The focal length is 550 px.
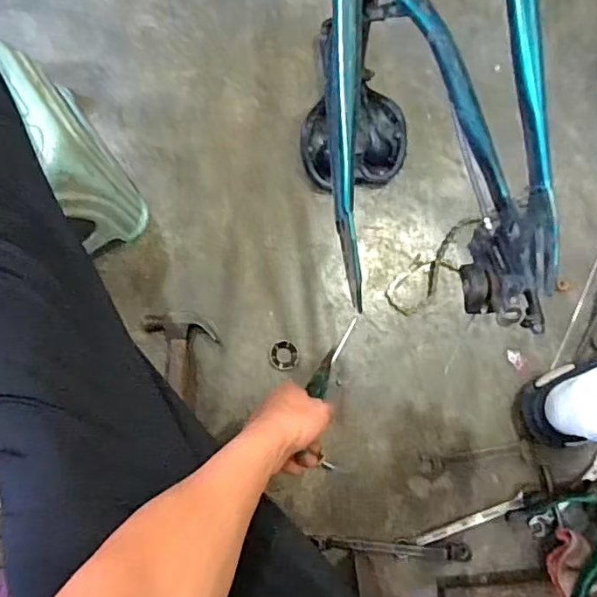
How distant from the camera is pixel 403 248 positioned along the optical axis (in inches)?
32.22

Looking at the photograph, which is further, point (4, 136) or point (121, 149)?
point (121, 149)

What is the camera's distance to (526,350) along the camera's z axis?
2.654 feet

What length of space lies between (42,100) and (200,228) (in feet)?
0.909

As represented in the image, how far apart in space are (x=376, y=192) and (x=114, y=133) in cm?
40.0

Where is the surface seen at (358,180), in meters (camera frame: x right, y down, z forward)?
(0.082, -0.170, 0.809)

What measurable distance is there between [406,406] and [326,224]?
0.281 m

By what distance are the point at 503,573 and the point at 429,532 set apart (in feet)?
0.354

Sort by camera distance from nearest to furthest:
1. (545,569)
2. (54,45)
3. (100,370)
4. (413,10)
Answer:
(100,370) < (413,10) < (545,569) < (54,45)

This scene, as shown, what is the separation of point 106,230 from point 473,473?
1.968ft

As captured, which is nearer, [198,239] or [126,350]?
[126,350]

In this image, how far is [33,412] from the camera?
412 mm

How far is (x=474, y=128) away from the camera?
0.465 meters

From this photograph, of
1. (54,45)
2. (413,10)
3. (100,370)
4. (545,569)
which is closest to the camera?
(100,370)

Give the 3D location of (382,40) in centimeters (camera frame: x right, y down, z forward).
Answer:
(11.9, -38.3, 84.4)

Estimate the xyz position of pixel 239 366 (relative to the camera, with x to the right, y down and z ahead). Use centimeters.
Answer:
(-8.6, 9.7, 76.4)

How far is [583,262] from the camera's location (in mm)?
841

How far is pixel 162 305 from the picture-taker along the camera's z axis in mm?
771

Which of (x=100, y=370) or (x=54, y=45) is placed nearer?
(x=100, y=370)

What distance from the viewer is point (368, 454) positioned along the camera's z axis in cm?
76.4

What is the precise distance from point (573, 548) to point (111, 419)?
614 millimetres

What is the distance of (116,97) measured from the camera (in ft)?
2.651

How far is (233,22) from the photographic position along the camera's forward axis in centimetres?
85.5
